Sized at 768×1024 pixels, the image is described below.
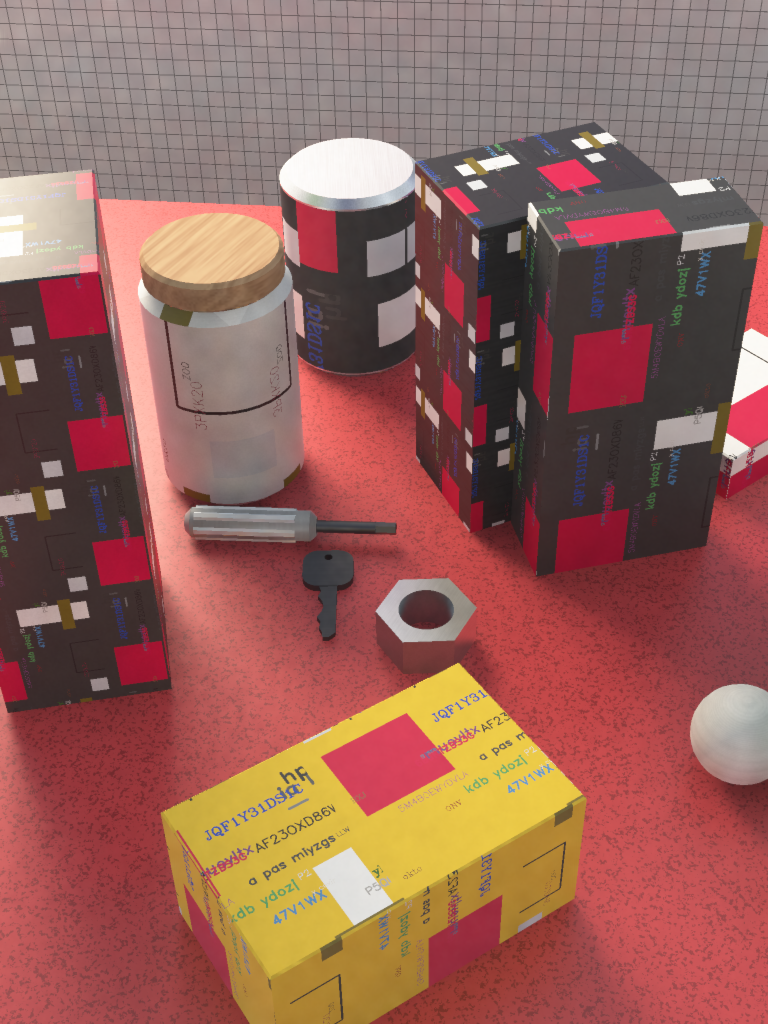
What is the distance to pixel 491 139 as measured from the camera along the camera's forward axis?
1109 millimetres

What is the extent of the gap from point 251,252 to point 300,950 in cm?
32.1

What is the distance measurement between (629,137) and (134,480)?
26.75 inches

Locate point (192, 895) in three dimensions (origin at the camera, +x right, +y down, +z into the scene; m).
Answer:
(-0.067, 0.135, 0.503)

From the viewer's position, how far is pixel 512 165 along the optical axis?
621 mm

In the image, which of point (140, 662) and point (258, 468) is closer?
point (140, 662)

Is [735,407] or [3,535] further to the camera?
[735,407]

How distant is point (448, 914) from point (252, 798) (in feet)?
0.257

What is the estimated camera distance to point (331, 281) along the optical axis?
2.455ft

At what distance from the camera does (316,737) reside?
519mm

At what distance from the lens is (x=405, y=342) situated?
788 millimetres

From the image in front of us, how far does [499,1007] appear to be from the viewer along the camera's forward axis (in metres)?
0.505

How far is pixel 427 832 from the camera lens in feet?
1.596

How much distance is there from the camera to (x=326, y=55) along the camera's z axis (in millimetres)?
1079

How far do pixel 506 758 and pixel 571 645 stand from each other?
135 mm

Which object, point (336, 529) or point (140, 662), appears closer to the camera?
point (140, 662)

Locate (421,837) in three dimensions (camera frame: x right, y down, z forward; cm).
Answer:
(1.3, 11.1, 48.5)
